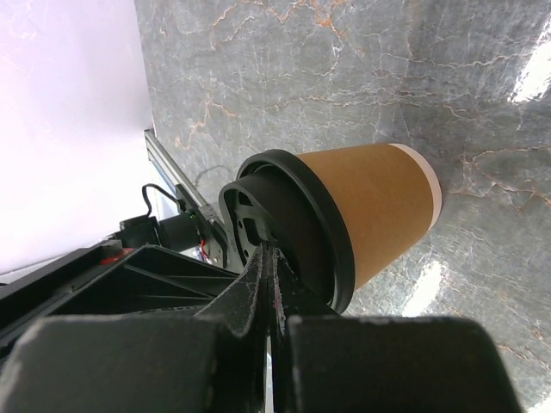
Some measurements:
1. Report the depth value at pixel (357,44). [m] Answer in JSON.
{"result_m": 0.204}
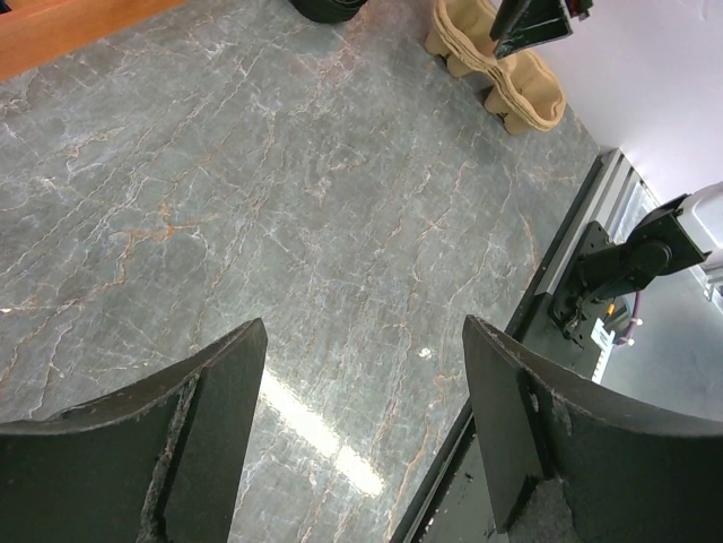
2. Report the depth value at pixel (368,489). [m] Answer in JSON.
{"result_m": 0.359}
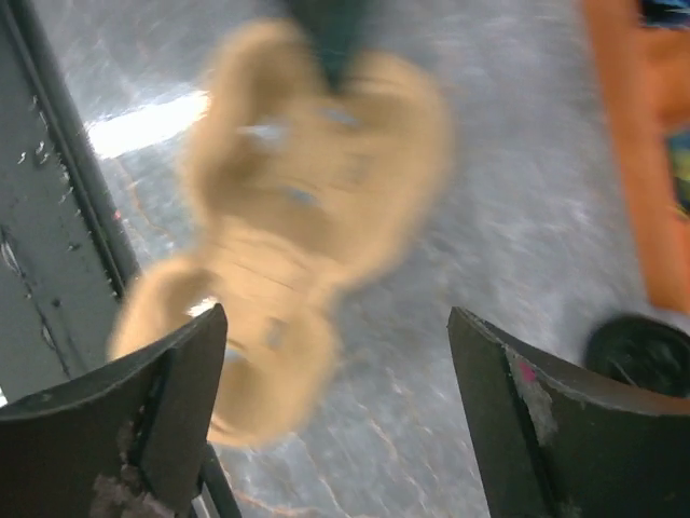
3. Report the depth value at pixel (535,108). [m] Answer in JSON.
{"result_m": 0.391}
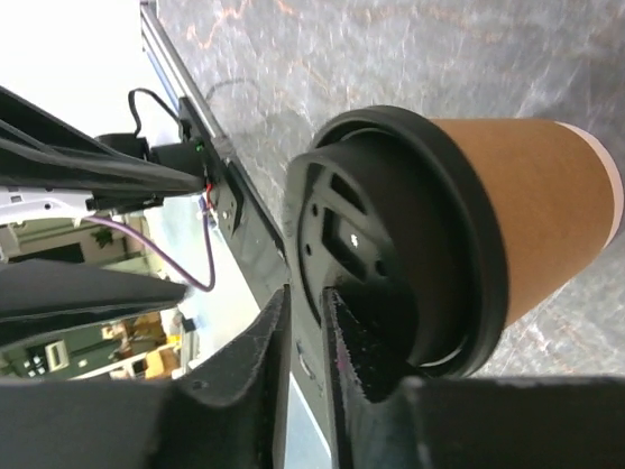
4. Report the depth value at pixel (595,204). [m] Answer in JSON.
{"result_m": 0.134}
